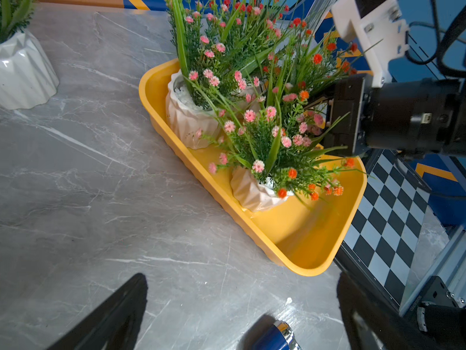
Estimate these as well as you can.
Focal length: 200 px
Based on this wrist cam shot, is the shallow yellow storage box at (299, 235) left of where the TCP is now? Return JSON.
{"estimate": false}
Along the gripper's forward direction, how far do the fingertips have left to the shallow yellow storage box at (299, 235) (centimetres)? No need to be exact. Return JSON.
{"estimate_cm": 19}
